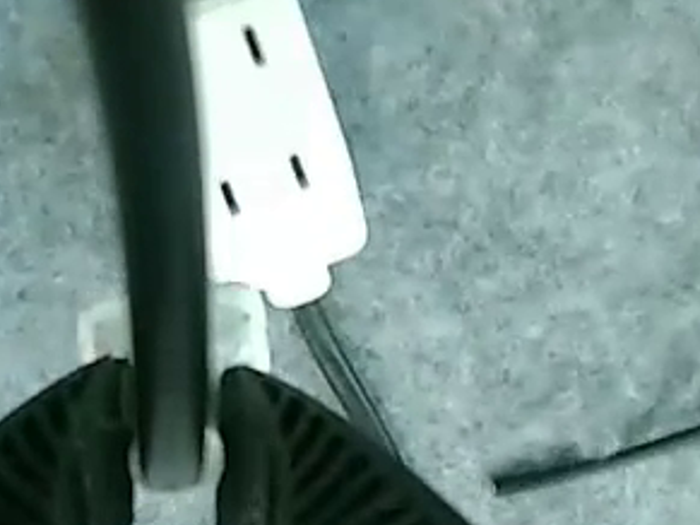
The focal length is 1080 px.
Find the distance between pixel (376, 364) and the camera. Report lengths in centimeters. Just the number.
20.9
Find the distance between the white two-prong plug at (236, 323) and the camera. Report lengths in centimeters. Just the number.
14.2
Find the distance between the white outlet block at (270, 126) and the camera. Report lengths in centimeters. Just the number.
16.8
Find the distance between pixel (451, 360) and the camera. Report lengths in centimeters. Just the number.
21.3
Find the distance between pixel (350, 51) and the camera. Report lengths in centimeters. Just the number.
18.7
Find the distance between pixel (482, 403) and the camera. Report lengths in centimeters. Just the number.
21.8
